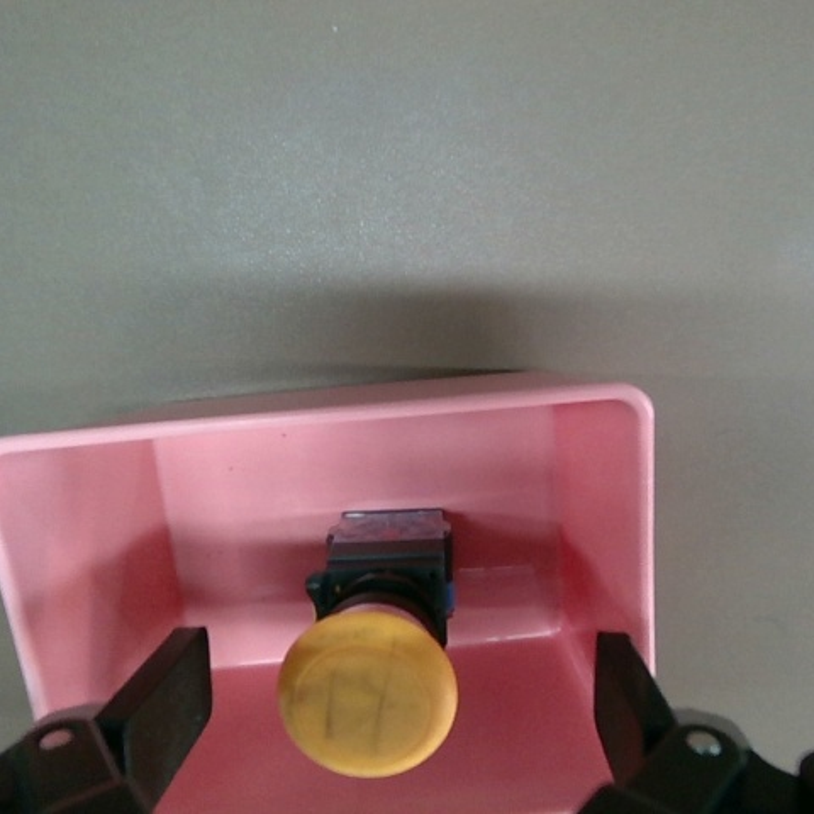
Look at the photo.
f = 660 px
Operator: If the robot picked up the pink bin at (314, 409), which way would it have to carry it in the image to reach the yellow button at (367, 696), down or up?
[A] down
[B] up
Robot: A
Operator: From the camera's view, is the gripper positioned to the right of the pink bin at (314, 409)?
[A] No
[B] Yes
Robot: B
